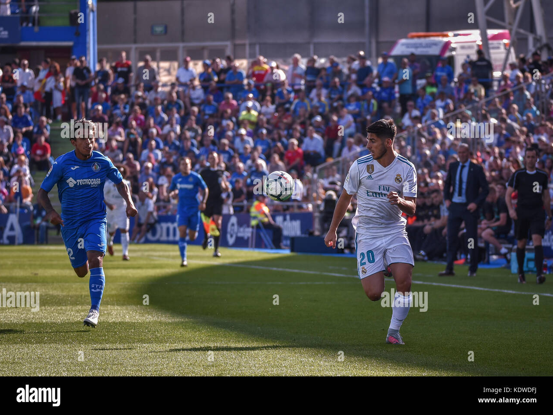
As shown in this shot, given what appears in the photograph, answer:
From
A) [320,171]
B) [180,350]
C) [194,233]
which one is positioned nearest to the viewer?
[180,350]

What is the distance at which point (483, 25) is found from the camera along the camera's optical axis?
31.9 m

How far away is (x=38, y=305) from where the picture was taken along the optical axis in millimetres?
11992

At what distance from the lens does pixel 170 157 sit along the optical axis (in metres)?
30.8

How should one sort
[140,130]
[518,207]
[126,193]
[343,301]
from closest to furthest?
[126,193] → [343,301] → [518,207] → [140,130]

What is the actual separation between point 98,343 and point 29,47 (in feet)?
113

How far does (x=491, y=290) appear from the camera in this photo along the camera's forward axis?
14094mm

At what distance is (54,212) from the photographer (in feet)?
31.7

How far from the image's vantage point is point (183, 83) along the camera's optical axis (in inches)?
1398

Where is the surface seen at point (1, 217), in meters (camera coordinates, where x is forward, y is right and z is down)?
(30.70, -9.81, 0.37)

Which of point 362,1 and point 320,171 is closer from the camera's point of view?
point 320,171

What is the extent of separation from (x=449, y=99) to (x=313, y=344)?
20780 millimetres

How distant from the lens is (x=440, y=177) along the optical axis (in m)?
22.5

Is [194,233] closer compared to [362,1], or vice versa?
[194,233]

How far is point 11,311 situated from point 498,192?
12978mm

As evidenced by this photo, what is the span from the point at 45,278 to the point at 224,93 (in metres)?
19.2

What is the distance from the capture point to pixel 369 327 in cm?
995

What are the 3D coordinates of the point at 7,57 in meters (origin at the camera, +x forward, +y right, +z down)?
(42.12, -13.16, -7.32)

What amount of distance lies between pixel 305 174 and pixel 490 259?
845cm

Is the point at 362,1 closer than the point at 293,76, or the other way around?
the point at 293,76

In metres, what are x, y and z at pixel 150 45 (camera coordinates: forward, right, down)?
(49.94, -7.32, -9.39)

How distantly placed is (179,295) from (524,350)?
6.59 meters

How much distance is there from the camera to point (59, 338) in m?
8.96
